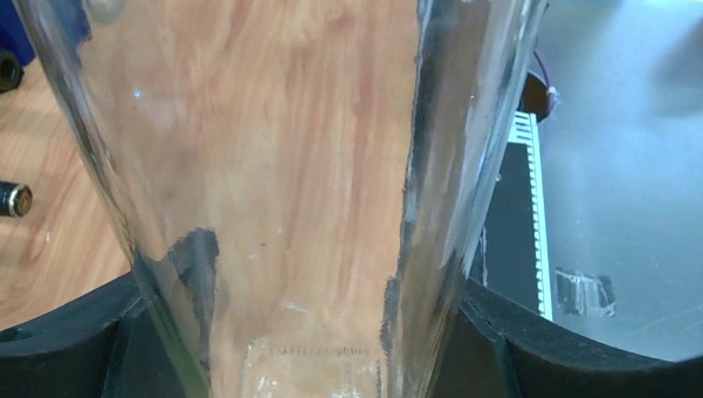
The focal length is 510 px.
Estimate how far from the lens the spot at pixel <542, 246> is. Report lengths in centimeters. I'd say 53.5 cm.
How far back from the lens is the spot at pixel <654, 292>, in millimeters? 529 mm.
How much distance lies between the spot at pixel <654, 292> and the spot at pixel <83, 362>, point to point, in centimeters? Just about 58.2 cm.
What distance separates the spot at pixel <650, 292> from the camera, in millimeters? About 529 mm.
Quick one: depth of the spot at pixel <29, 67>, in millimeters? It's 551 mm away.
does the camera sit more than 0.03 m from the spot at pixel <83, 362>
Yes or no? yes
